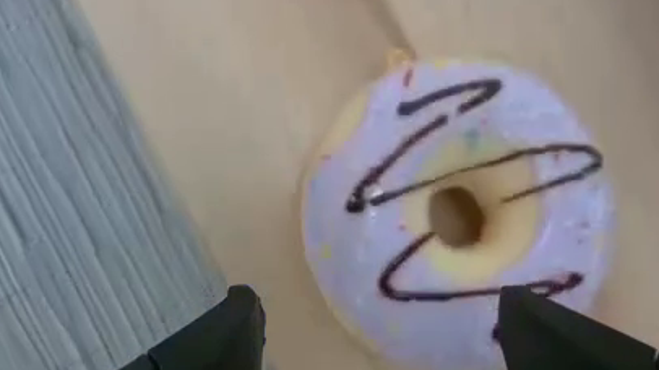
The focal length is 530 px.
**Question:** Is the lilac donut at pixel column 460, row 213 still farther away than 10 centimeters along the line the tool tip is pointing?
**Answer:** nope

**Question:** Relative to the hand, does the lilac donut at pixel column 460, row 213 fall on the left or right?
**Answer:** right

